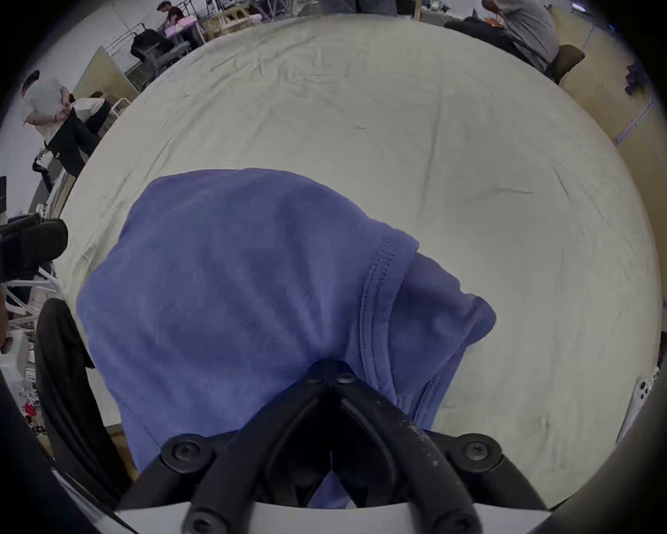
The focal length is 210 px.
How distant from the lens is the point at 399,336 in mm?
91

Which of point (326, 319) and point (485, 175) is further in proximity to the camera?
point (485, 175)

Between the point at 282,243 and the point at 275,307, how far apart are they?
3.0 cm

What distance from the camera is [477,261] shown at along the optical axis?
11.4 cm

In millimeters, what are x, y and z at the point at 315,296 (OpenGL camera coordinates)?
(-8, -13, -93)

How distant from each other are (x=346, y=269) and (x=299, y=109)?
6.98 inches

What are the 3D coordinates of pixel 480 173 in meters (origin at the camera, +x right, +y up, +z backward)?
(0.117, 0.075, -0.130)

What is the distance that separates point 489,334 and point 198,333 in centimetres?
16.8

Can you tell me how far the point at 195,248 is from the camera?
9.2cm

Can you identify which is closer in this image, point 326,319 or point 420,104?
point 326,319

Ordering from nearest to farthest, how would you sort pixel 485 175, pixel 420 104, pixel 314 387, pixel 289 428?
pixel 289 428 < pixel 314 387 < pixel 485 175 < pixel 420 104

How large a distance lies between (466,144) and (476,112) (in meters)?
0.073

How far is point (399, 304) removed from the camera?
0.093 metres

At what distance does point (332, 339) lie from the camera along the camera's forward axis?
9.5 cm

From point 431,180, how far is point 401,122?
69 mm

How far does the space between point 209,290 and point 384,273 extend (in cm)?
8.5

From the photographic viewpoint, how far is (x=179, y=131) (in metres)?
0.193

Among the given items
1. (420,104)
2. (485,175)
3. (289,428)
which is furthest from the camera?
(420,104)

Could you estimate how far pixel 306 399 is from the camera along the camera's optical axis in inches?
2.69

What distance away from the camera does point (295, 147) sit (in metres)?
0.151

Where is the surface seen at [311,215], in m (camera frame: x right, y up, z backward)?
(-0.009, 0.022, -0.089)

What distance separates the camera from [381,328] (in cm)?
9.1
